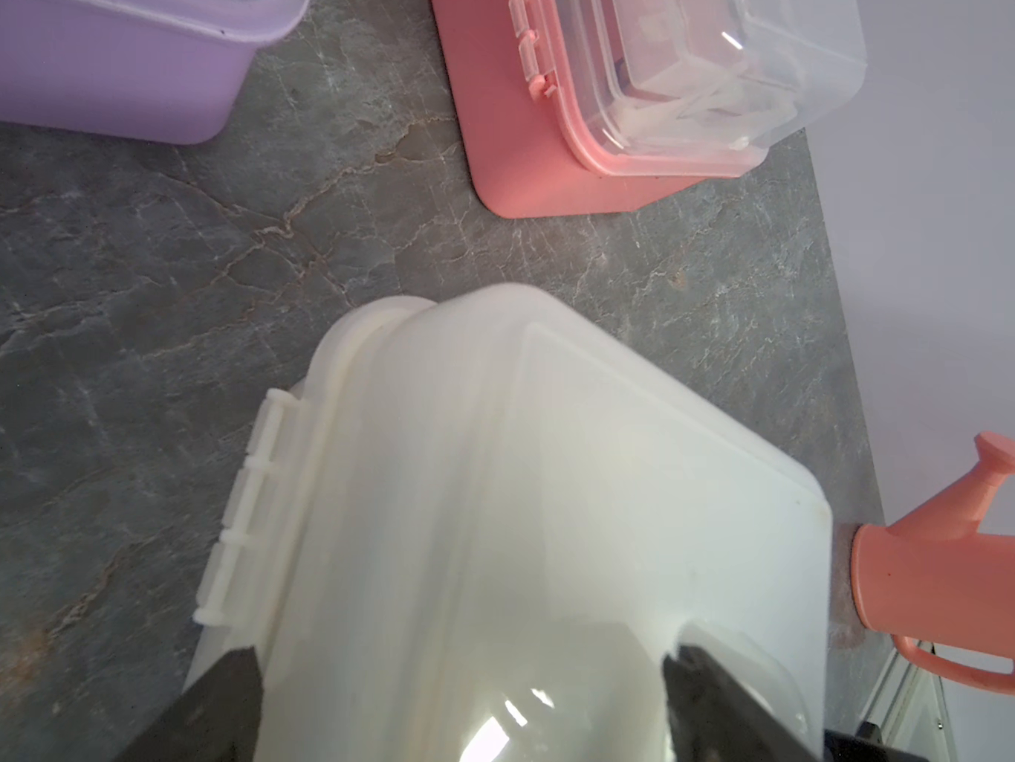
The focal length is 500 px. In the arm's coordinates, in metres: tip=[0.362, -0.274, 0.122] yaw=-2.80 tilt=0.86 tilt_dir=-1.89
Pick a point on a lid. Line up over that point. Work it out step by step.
Lid: at (502, 458)
Where the gripper would land: (451, 679)
Gap right in the image ~ -0.001 m
Gap up in the image ~ 0.039 m
Image right, in the arm's axes = (cos(yaw), sin(yaw)) = (cos(-2.80), sin(-2.80)) = (-0.942, -0.335)
Image up, in the arm's axes = (-sin(yaw), cos(yaw)) = (0.335, -0.942)
Move = gap right * image right + gap up * image up = -0.001 * (-0.942, -0.335) + 0.039 * (0.335, -0.942) = (0.014, -0.036) m
New position = tip + move = (0.362, -0.274) + (0.014, -0.036) = (0.376, -0.310) m
Length of the move = sqrt(0.014**2 + (-0.036)**2) = 0.039 m
Lined up already (within 0.02 m)? 0.039 >= 0.02, so no
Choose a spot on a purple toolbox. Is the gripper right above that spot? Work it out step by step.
Purple toolbox: at (2, 41)
Where the gripper would land: (451, 679)
Gap right in the image ~ -0.084 m
Gap up in the image ~ 0.130 m
Image right, in the arm's axes = (cos(yaw), sin(yaw)) = (cos(-2.80), sin(-2.80)) = (-0.942, -0.335)
Image up, in the arm's axes = (-sin(yaw), cos(yaw)) = (0.335, -0.942)
Move = gap right * image right + gap up * image up = -0.084 * (-0.942, -0.335) + 0.130 * (0.335, -0.942) = (0.123, -0.094) m
New position = tip + move = (0.362, -0.274) + (0.123, -0.094) = (0.485, -0.368) m
Length of the move = sqrt(0.123**2 + (-0.094)**2) = 0.155 m
Lined up (within 0.02 m)? 0.155 >= 0.02, so no
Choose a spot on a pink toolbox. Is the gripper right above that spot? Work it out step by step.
Pink toolbox: at (543, 134)
Where the gripper would land: (451, 679)
Gap right in the image ~ 0.078 m
Gap up in the image ~ 0.165 m
Image right, in the arm's axes = (cos(yaw), sin(yaw)) = (cos(-2.80), sin(-2.80)) = (-0.942, -0.335)
Image up, in the arm's axes = (-sin(yaw), cos(yaw)) = (0.335, -0.942)
Move = gap right * image right + gap up * image up = 0.078 * (-0.942, -0.335) + 0.165 * (0.335, -0.942) = (-0.018, -0.182) m
New position = tip + move = (0.362, -0.274) + (-0.018, -0.182) = (0.344, -0.456) m
Length of the move = sqrt((-0.018)**2 + (-0.182)**2) = 0.183 m
Lined up (within 0.02 m)? 0.183 >= 0.02, so no
